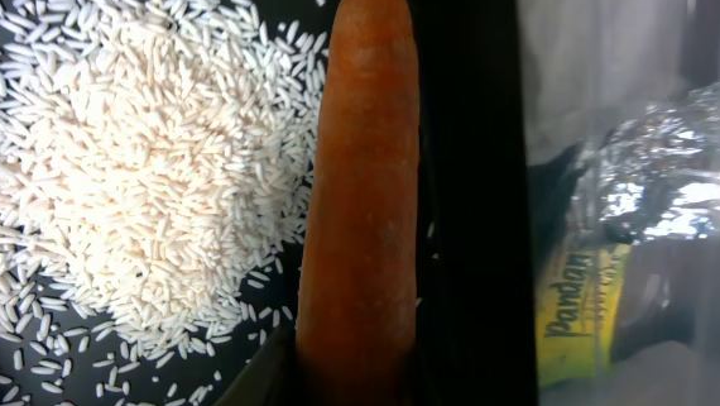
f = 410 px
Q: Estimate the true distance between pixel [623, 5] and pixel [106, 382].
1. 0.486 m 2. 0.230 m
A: 2.
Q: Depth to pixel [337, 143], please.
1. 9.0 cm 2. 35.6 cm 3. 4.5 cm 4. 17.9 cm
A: 1.
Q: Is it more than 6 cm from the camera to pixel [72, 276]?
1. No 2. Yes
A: 2.
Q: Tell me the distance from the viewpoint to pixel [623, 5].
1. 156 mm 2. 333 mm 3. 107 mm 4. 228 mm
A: 1.
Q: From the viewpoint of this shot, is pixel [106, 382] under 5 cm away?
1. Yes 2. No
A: 2.
